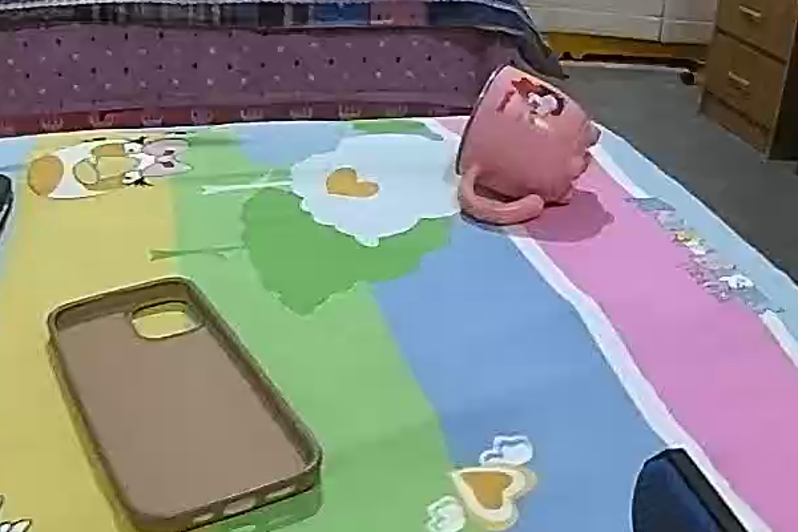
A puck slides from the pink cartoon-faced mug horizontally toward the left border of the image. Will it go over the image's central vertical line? yes
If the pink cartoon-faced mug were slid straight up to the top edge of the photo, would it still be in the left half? no
